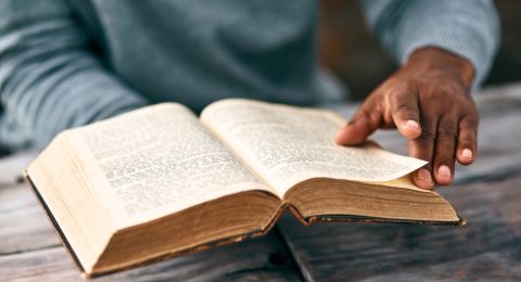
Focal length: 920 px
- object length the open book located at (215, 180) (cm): 30.0
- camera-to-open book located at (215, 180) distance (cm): 67.8
